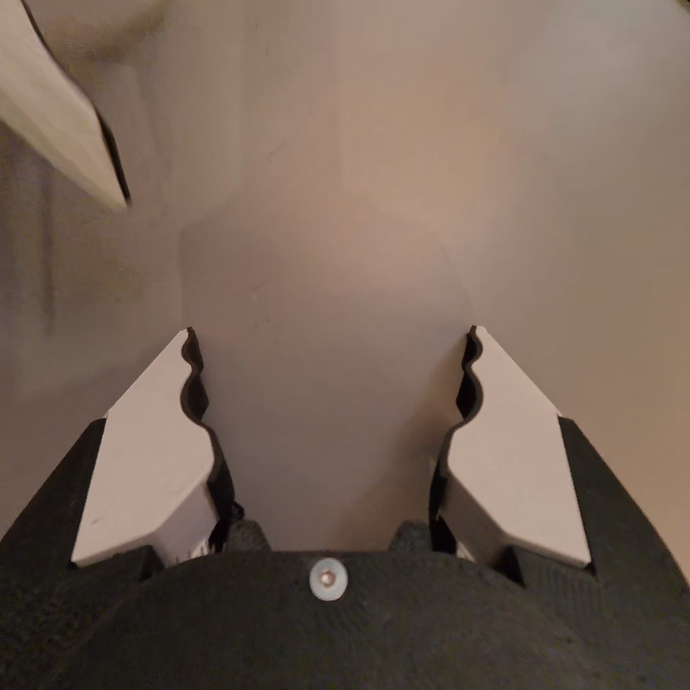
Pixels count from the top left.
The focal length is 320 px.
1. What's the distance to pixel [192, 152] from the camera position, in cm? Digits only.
16.3
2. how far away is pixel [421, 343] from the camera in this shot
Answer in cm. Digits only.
14.9
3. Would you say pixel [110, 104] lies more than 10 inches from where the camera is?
No
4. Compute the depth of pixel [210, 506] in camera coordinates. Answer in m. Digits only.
0.067
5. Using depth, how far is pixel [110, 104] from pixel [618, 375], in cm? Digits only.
27.8
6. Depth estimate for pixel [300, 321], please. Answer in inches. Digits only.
5.9
